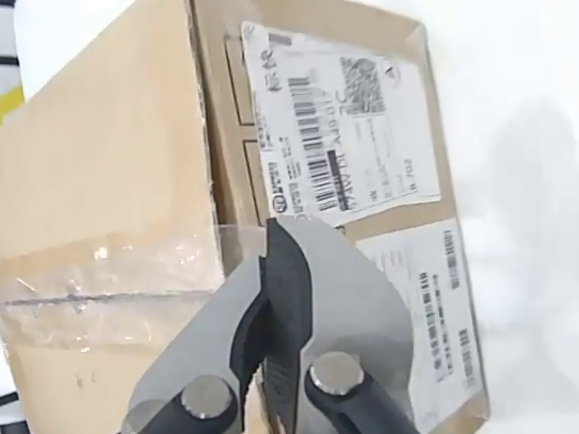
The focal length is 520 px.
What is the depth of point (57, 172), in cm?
27.8
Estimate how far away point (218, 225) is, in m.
0.187
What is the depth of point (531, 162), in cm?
26.7
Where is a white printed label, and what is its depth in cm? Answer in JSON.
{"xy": [423, 259], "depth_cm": 26.7}
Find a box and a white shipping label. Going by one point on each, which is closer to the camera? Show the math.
Box: at (234, 99), depth ≈ 18.8 cm
White shipping label: at (342, 123), depth ≈ 22.8 cm
Comparison: 18.8 < 22.8
Closer to the camera: box
